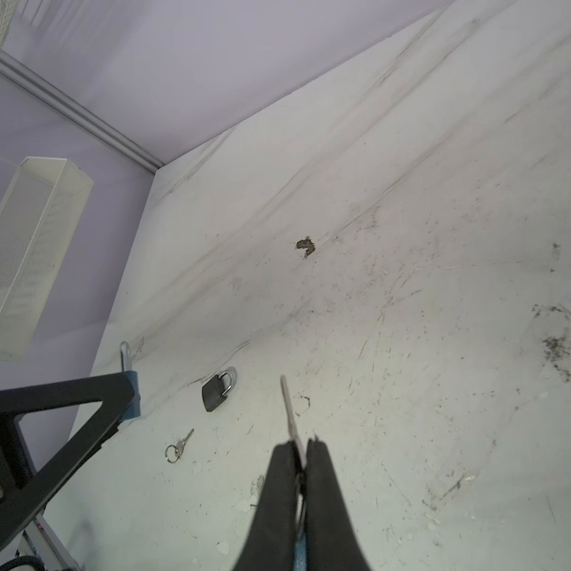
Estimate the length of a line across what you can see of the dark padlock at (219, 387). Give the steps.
Actual size: about 5.3 cm
Edges: (203, 402), (236, 373)
Size in pixels = sqrt((236 - 203)^2 + (402 - 373)^2) = 44 px
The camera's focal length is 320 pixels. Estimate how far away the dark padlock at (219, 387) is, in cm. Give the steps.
Depth = focal length * actual size / size in pixels = 320 * 5.3 / 44 = 38.5 cm
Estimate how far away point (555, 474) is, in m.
0.195
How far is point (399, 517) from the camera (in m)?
0.237
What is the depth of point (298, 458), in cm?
10.0
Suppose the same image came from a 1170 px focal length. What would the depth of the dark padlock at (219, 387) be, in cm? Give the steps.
Depth = focal length * actual size / size in pixels = 1170 * 5.3 / 44 = 140.9 cm
